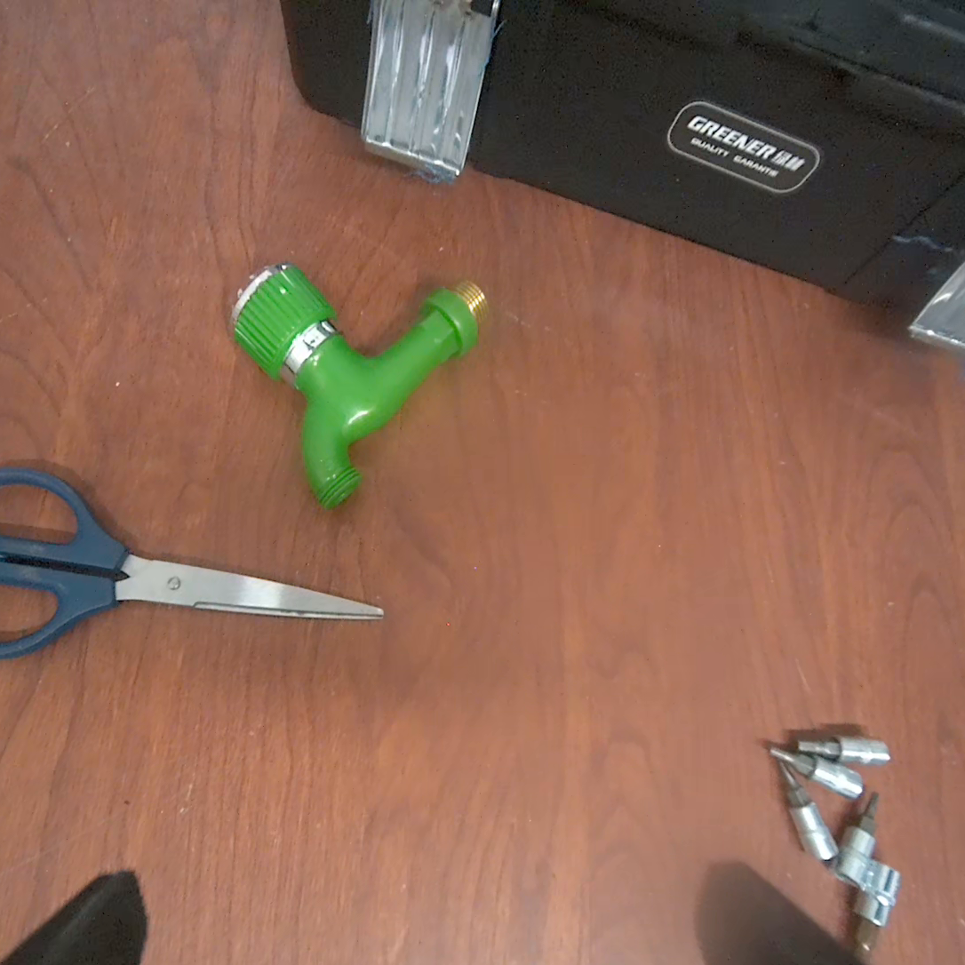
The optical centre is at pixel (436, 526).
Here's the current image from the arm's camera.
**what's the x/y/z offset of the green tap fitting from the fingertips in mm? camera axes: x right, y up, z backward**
(-29, 109, -138)

